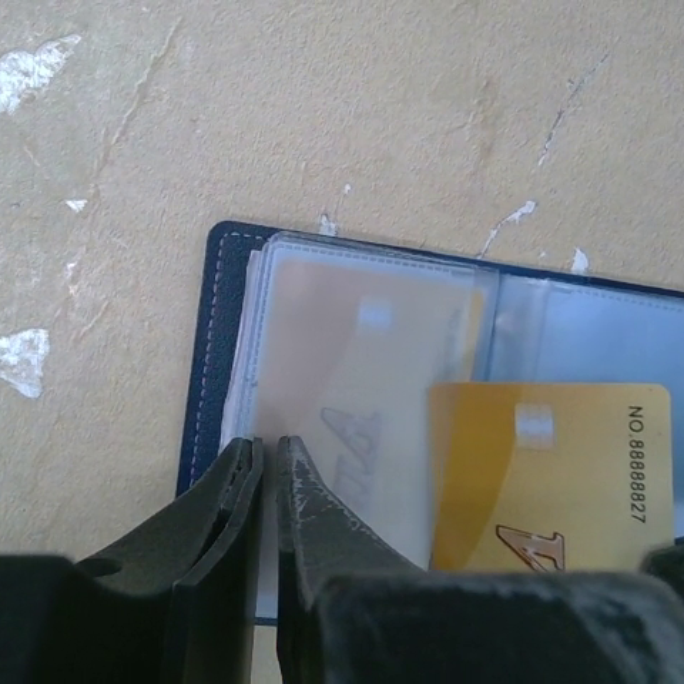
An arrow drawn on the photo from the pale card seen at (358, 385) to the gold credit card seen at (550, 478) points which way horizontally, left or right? right
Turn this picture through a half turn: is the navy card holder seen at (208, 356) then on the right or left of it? right
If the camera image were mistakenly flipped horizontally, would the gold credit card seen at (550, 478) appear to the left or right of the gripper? left
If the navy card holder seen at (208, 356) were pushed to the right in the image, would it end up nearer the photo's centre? yes
